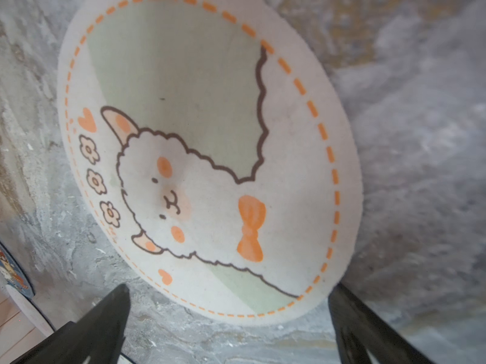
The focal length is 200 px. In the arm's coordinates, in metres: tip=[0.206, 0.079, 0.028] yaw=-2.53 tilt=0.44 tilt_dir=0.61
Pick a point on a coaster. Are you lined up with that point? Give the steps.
Coaster: at (207, 134)
Where the gripper would land: (250, 262)
Gap right in the picture ≈ -0.024 m
Gap up in the picture ≈ 0.063 m
Picture right, in the arm's axes = (cos(yaw), sin(yaw)) = (cos(-2.53), sin(-2.53)) = (-0.819, -0.574)
Picture up, in the arm's axes = (-sin(yaw), cos(yaw)) = (0.574, -0.819)
Move = gap right × picture right + gap up × picture up = -0.024 × (-0.819, -0.574) + 0.063 × (0.574, -0.819) = (0.056, -0.038) m
Goal = tip + move = (0.206, 0.079) + (0.056, -0.038) = (0.262, 0.041) m
Distance to move = √(0.056² + (-0.038)²) = 0.068 m
Lined up (within 0.02 m)? 0.068 ≥ 0.02, so no
